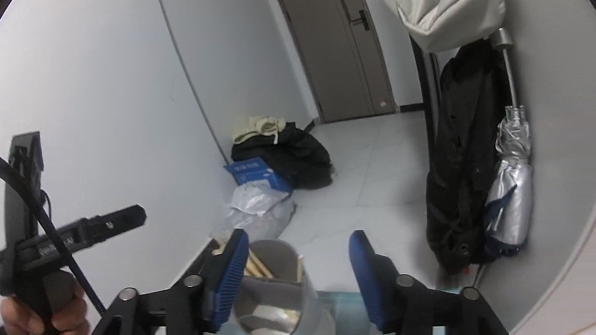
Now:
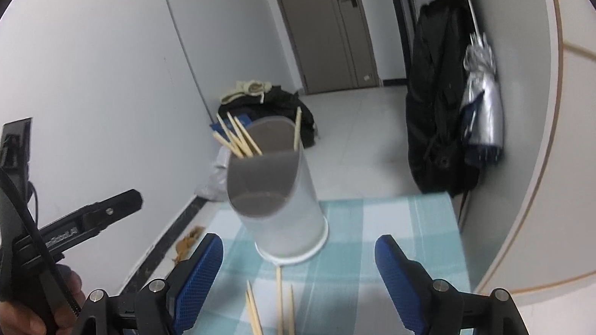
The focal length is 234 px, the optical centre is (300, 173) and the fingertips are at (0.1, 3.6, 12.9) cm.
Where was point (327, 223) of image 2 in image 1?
[335, 324]
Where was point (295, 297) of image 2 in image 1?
out of view
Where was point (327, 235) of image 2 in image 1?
out of view
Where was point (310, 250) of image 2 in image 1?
out of view
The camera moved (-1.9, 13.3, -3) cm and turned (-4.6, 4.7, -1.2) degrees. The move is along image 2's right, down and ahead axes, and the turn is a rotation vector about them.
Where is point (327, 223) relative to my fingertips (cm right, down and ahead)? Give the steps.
Same point in image 1: (335, 324)
Lens distortion: too large to triangulate
Depth: about 35.4 cm
Right of the camera = (x - centre x) * depth / focal length = (327 - 300) * 35.4 / 234 = 4.1 cm
Down from the camera = (y - centre y) * depth / focal length = (223 - 173) * 35.4 / 234 = 7.6 cm
From the fingertips = (right, down, depth) - fingertips = (4.1, 7.6, 35.4) - (0.1, 3.6, 12.9) = (4.0, 4.0, 22.5) cm
Is that point where the fingertips would close? no
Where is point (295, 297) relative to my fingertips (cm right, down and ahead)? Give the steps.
Same point in image 1: out of view, so can't triangulate
Depth: about 27.2 cm
Right of the camera: about -0.7 cm
Down from the camera: about 16.1 cm
From the fingertips = (right, down, depth) - fingertips = (-0.7, 16.1, 27.2) - (0.1, 3.6, 12.9) = (-0.8, 12.5, 14.3) cm
Is that point where the fingertips would close? no
